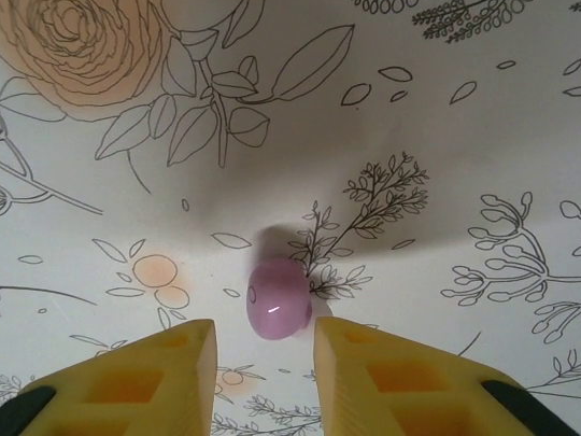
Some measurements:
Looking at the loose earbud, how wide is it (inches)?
~0.6 inches.
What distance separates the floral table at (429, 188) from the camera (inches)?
~3.8 inches.
